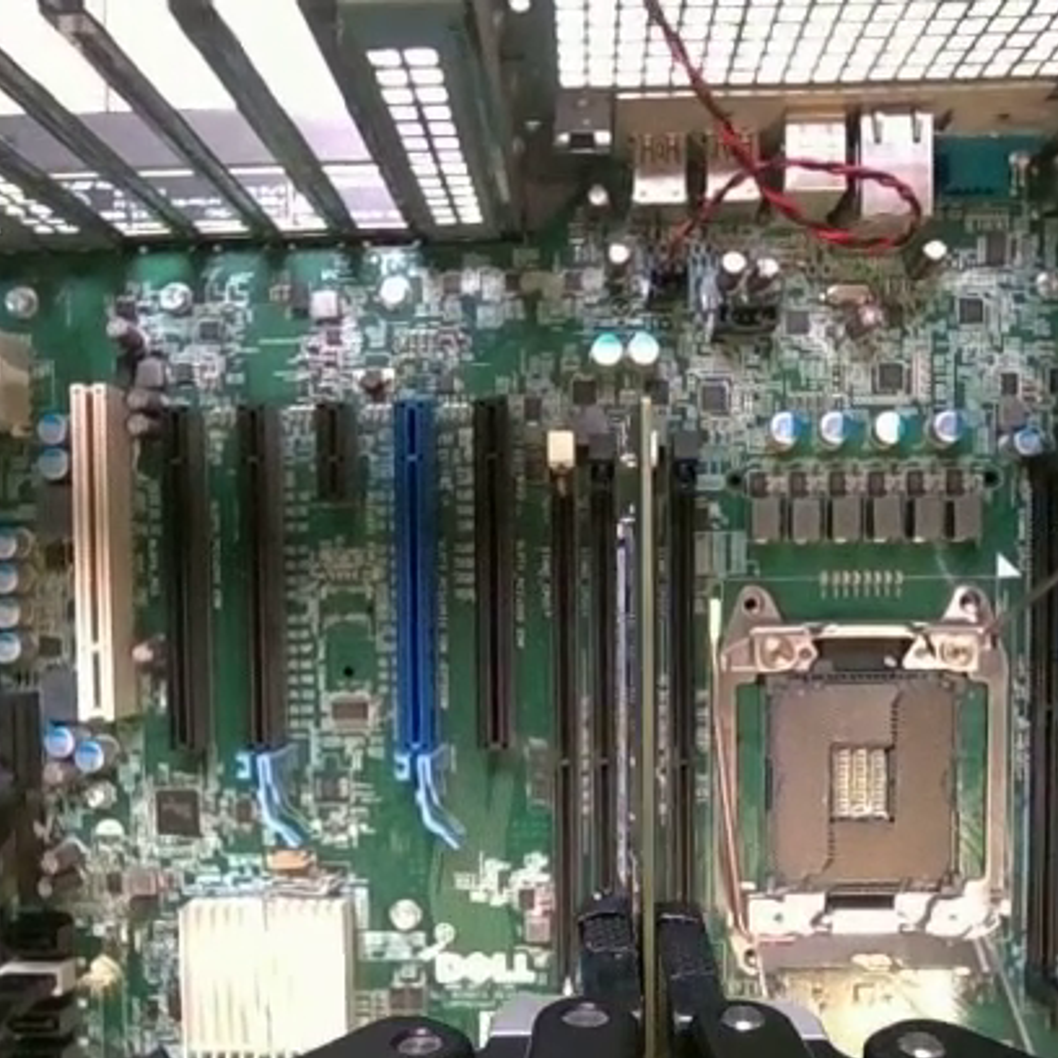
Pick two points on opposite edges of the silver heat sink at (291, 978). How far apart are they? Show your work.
True size: about 4.5 cm
Opposite edges: (180, 982), (354, 977)
Size in pixels = sqrt((354 - 180)^2 + (982 - 977)^2) = 174 px
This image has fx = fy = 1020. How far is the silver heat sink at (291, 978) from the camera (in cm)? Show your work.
Depth = focal length * true size / size in pixels = 1020 * 4.5 / 174 = 26.4 cm
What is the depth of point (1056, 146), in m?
0.250
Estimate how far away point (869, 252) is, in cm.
26.3
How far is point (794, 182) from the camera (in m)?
0.236
